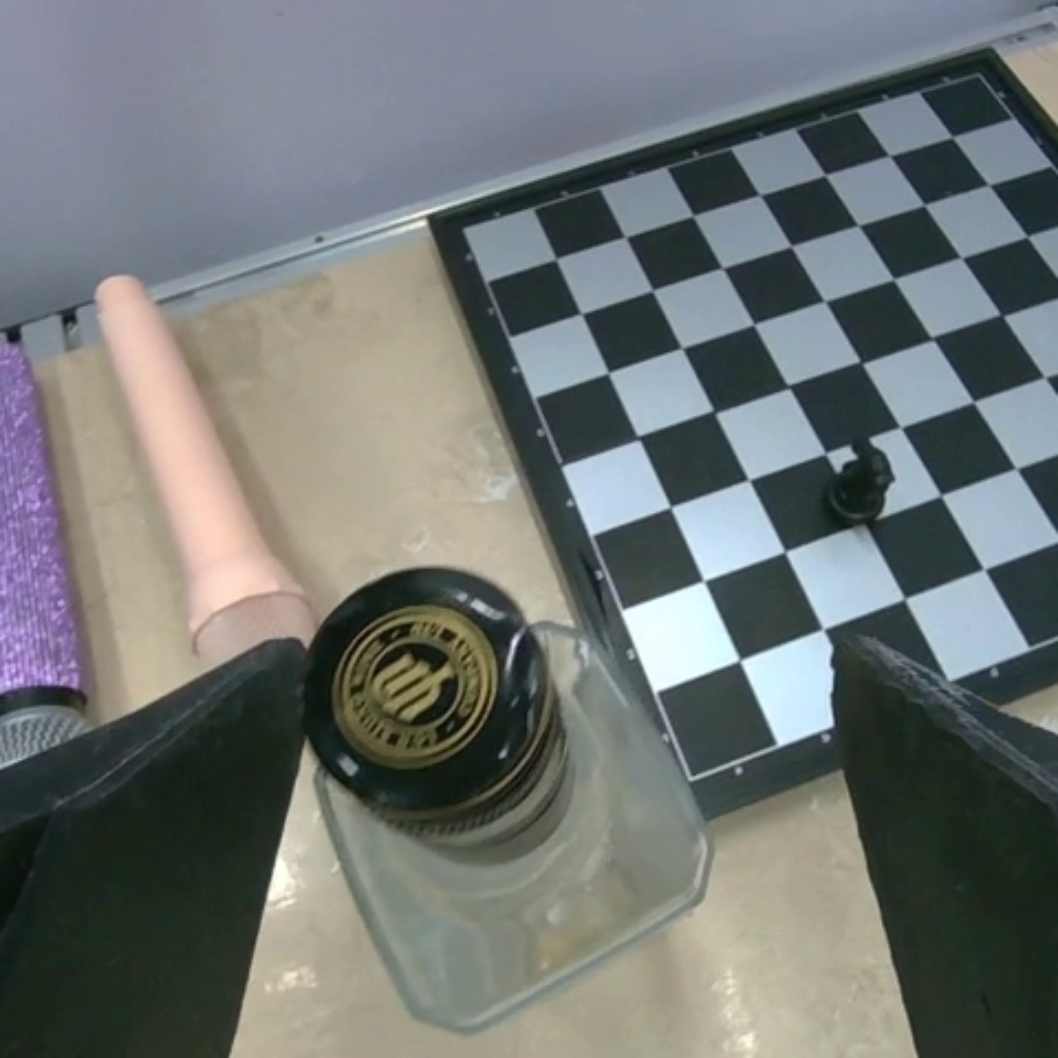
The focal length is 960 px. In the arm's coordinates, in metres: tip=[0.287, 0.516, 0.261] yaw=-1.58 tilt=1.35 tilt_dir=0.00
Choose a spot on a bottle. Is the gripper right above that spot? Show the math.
Bottle: at (512, 821)
Going straight down, the gripper lands at: (564, 739)
Offset right in the picture ≈ -0.005 m
Offset up in the picture ≈ -0.023 m
Picture right, in the arm's axes = (cos(yaw), sin(yaw)) = (cos(-1.58), sin(-1.58)) = (-0.009, -1.000)
Picture up, in the arm's axes = (-sin(yaw), cos(yaw)) = (1.000, -0.009)
Move = offset right · picture right + offset up · picture up = -0.005 · (-0.009, -1.000) + (-0.023) · (1.000, -0.009) = (-0.023, 0.005) m
Goal = tip + move = (0.287, 0.516) + (-0.023, 0.005) = (0.264, 0.521) m
Distance to move = √((-0.023)² + 0.005²) = 0.024 m
Lined up (within 0.02 m)? 0.024 ≥ 0.02, so no
